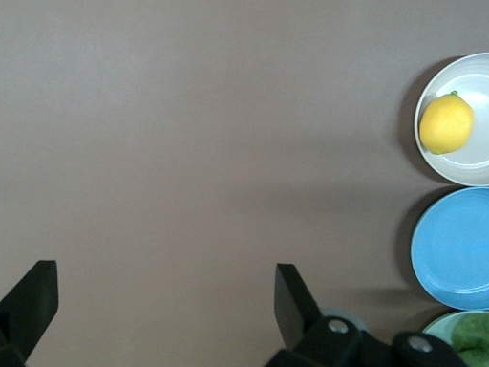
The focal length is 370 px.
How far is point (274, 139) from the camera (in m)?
0.582
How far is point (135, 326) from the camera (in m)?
0.627
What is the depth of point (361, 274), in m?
0.601
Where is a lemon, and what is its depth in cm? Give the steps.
Pixel: (446, 123)
Endpoints: (434, 100), (458, 148)
Size in the image = √((458 - 434)² + (148 - 100)²) = 54 px
Actual size ≈ 7.5 cm
Depth = focal length · actual size / size in the image = 370 · 7.5 / 54 = 51.4 cm
